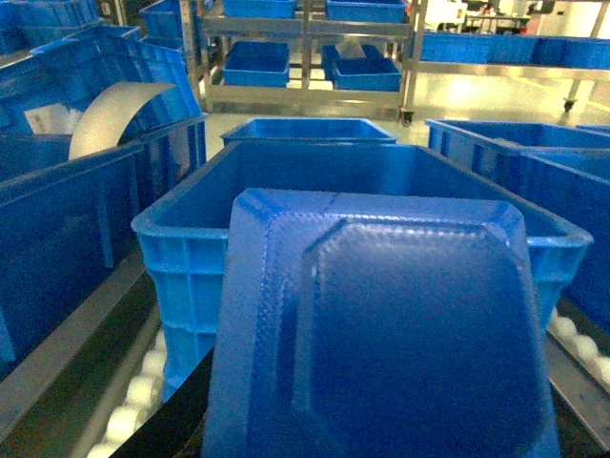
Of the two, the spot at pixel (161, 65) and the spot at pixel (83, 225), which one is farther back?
The spot at pixel (161, 65) sits farther back.
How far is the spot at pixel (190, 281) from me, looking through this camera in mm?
Depth: 259 mm.
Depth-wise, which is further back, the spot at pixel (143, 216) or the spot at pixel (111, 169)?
The spot at pixel (111, 169) is farther.
